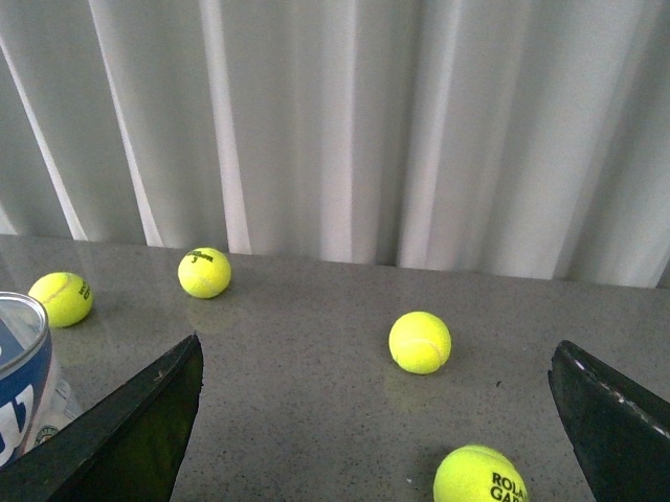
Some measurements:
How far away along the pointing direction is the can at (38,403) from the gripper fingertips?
Roughly 8.0 cm.

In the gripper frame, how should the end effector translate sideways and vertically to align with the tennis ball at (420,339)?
8.1 cm right, 22.9 cm down.

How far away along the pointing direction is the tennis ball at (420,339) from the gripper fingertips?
Roughly 26.5 cm.

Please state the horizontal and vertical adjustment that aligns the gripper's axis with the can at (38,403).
17.2 cm left, 11.4 cm down.

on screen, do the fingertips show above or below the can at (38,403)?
Above.

